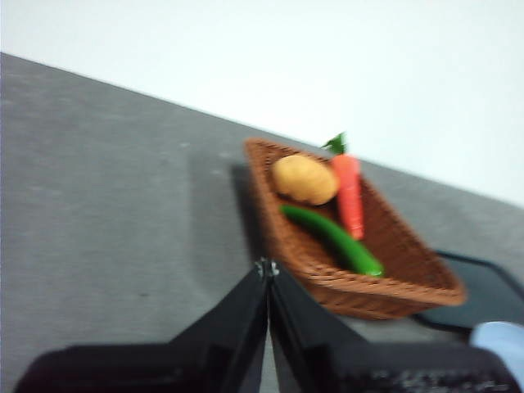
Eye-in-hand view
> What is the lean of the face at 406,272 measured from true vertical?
25°.
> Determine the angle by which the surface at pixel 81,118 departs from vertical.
90°.
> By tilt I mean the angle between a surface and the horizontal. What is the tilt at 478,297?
1°.
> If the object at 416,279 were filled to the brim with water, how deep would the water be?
5 cm.
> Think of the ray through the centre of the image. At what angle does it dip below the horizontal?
26°.
